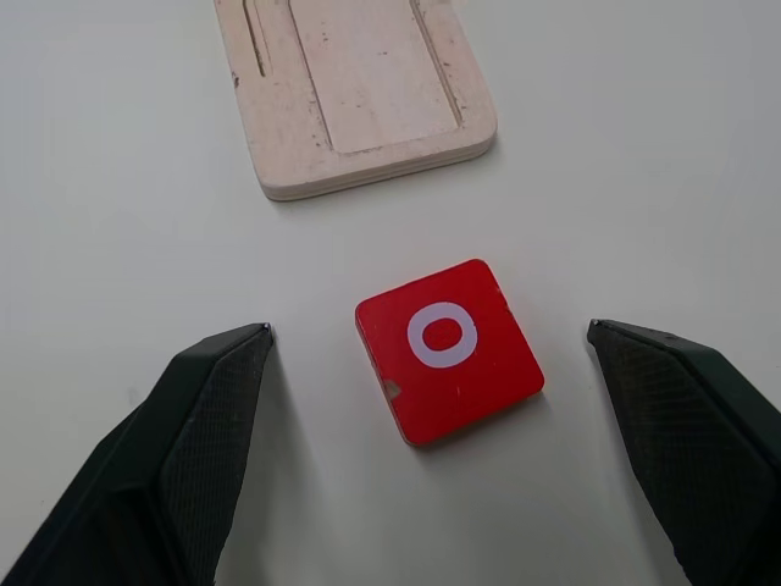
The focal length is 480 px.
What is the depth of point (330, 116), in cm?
11.4
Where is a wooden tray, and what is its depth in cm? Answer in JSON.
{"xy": [359, 92], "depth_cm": 11.7}
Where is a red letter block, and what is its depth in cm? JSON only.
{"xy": [452, 354], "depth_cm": 9.3}
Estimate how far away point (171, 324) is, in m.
0.102
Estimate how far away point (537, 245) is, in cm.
11.1
